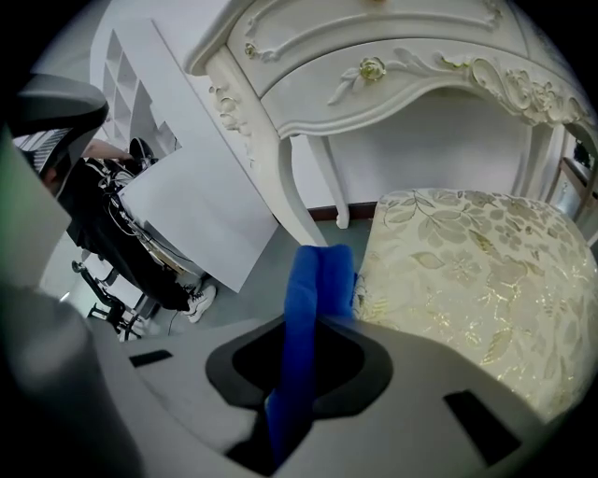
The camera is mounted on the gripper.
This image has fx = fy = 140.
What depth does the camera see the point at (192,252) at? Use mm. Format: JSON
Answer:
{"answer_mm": 565}
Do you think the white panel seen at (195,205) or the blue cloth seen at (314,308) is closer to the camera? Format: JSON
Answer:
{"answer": "blue cloth"}
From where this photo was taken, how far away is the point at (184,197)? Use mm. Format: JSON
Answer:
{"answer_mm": 526}
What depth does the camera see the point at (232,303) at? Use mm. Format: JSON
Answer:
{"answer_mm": 738}
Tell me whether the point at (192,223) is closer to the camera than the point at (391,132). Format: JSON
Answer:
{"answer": false}
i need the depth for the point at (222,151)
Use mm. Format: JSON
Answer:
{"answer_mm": 664}
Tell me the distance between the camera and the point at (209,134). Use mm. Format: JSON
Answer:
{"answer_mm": 581}
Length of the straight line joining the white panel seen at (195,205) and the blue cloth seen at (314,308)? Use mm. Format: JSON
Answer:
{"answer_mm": 739}
